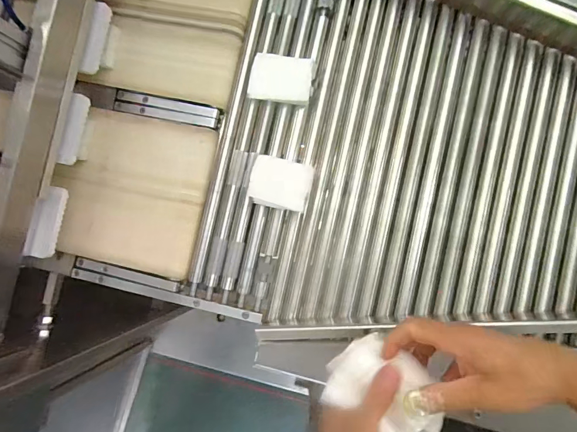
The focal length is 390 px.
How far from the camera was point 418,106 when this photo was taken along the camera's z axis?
61.0cm

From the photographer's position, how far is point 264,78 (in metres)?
0.63

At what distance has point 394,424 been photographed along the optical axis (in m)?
0.39

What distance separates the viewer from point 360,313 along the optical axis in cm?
60.4

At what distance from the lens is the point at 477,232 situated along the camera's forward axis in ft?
1.94

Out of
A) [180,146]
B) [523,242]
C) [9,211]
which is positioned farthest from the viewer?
[180,146]

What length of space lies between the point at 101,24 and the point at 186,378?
4.202 ft

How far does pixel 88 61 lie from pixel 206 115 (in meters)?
0.19

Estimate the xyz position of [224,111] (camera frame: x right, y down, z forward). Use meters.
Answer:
(-0.108, -0.177, 0.652)

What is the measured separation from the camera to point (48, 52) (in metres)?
0.53

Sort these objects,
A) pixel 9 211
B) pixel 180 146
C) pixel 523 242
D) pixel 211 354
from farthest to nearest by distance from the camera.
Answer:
1. pixel 211 354
2. pixel 180 146
3. pixel 523 242
4. pixel 9 211

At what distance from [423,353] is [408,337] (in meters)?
0.06

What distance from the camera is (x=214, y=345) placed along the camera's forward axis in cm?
138.7

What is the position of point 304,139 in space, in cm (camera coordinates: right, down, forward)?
(2.5, -12.4, 62.6)

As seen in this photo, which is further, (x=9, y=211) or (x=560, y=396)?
(x=9, y=211)

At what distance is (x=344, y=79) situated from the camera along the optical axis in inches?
24.55

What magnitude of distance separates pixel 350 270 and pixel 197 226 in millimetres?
261

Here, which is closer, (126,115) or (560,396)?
(560,396)

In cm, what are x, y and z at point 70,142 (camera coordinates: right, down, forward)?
(-33.8, -11.4, 59.7)

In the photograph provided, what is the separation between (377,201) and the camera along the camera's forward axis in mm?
615

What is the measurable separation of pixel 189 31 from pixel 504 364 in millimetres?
657

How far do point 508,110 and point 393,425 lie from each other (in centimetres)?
48.5
